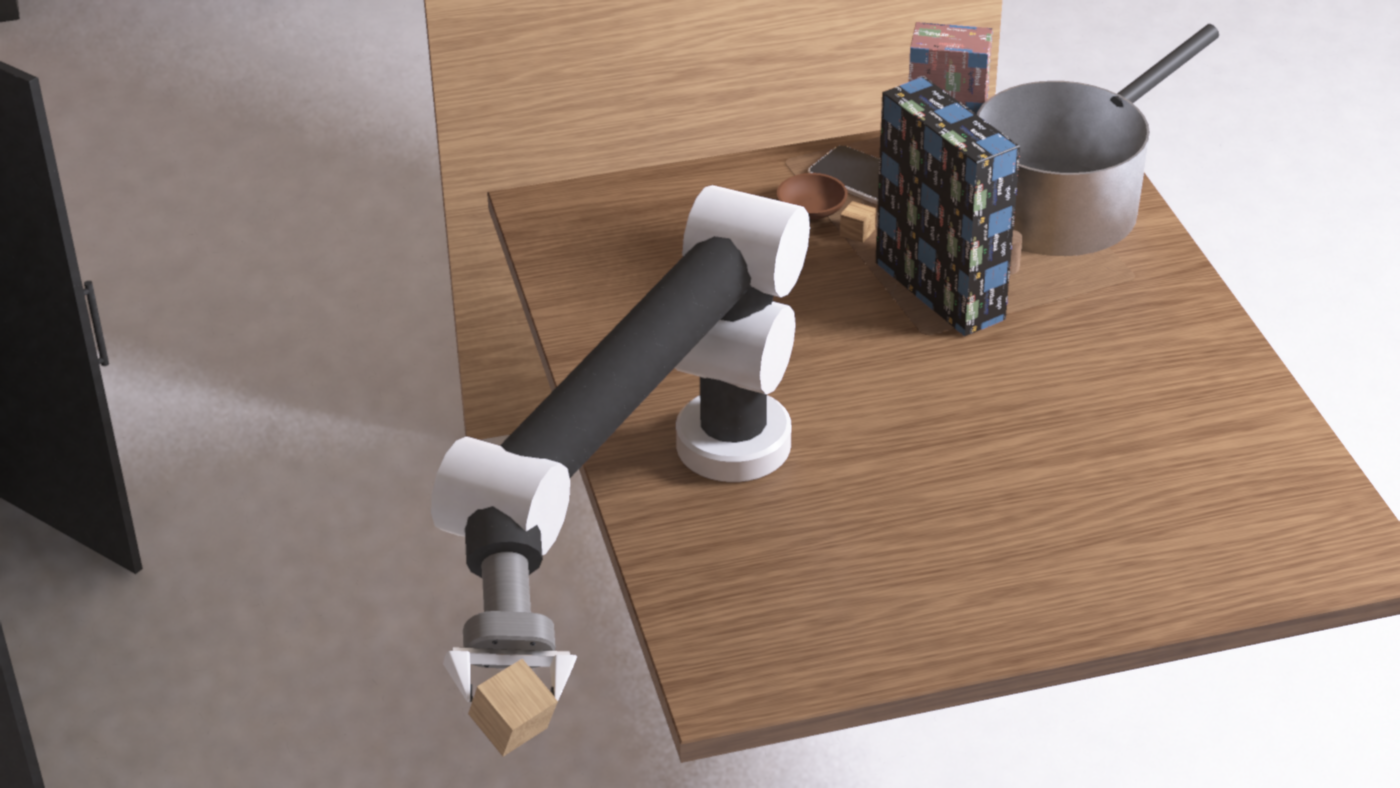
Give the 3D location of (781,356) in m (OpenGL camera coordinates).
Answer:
(0.083, 0.038, -2.479)

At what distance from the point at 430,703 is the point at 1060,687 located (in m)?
0.825

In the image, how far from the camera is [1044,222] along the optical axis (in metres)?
2.797

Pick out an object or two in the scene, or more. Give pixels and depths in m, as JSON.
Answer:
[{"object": "bowl", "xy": [813, 194], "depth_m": 2.921}, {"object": "block", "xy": [857, 221], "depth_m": 2.836}]

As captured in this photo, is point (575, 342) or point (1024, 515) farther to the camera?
point (575, 342)

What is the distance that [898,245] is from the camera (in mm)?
2759

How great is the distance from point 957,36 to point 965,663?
2.871ft

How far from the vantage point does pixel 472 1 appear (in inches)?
124.64

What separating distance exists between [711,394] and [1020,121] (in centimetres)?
66.0

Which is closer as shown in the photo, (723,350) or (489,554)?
(489,554)

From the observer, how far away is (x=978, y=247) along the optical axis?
2638mm

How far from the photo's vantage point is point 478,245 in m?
3.403

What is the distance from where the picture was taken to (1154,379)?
2.647 m

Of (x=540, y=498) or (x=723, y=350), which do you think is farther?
(x=723, y=350)

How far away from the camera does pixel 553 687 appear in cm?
217.9

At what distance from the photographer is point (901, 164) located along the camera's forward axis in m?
2.692

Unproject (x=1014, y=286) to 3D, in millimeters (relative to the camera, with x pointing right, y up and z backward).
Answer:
(357, 122, -2780)

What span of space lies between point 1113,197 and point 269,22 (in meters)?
2.240
